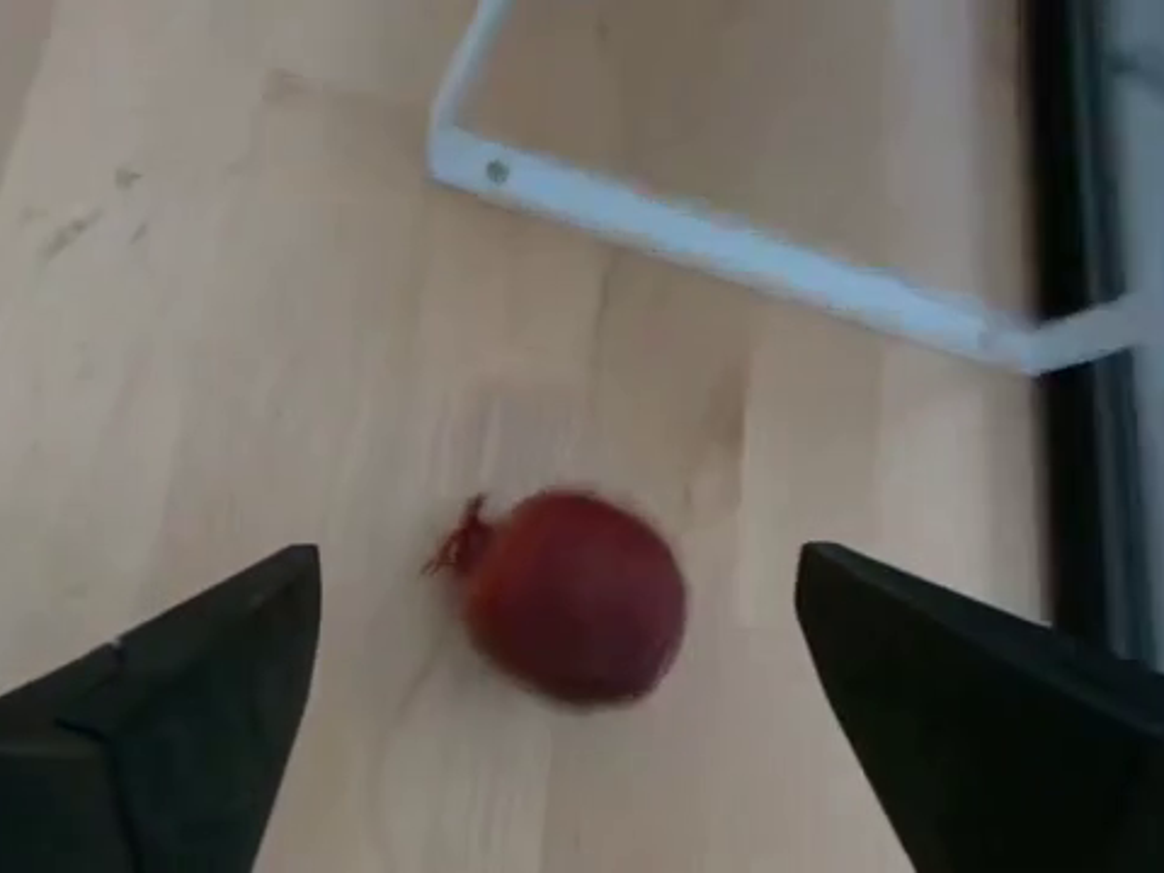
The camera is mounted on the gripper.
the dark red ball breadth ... 38 mm
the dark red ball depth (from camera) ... 146 mm
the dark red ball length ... 54 mm
